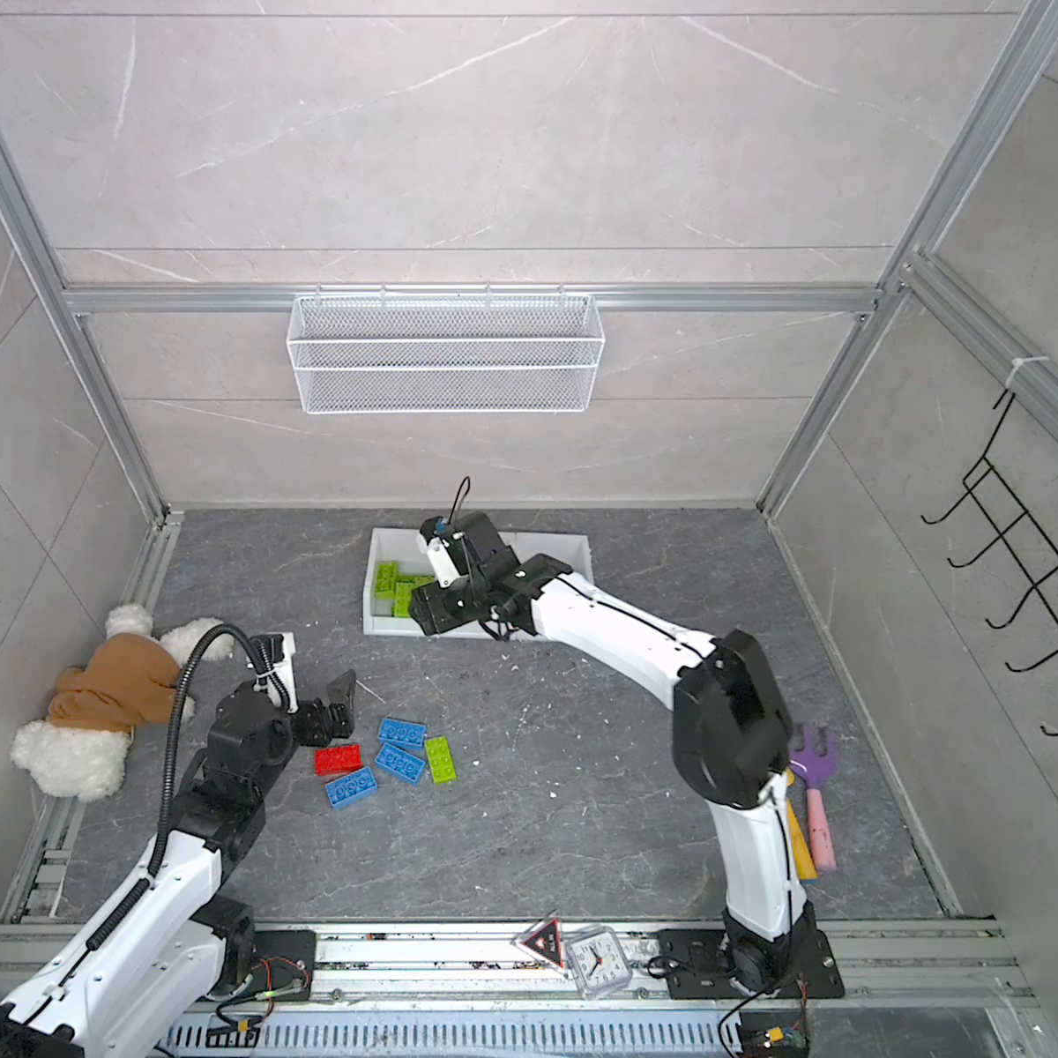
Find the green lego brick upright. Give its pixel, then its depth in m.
(442, 762), 0.904 m
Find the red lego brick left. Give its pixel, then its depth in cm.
(329, 760), 89.3 cm
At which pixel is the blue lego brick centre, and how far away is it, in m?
(394, 761), 0.892 m
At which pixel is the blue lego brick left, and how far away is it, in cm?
(342, 793), 87.2 cm
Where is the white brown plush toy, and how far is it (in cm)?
(122, 689), 90.5 cm
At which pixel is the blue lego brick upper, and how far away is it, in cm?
(413, 735), 91.9 cm
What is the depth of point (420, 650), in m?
1.033
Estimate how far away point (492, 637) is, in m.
0.806
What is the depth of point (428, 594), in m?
0.832
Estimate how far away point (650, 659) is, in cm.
57.2
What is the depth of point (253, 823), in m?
0.622
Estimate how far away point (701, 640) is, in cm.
56.5
